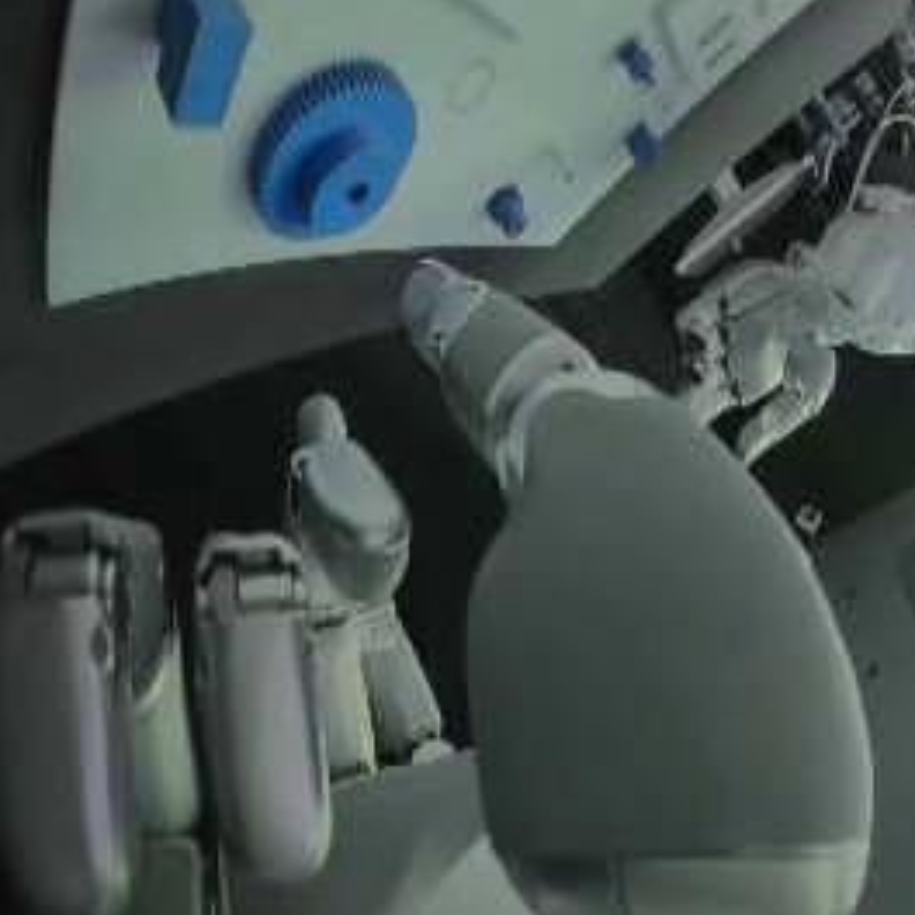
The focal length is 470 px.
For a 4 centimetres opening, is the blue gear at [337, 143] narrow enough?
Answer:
No.
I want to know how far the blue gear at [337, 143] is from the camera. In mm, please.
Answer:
About 131 millimetres.
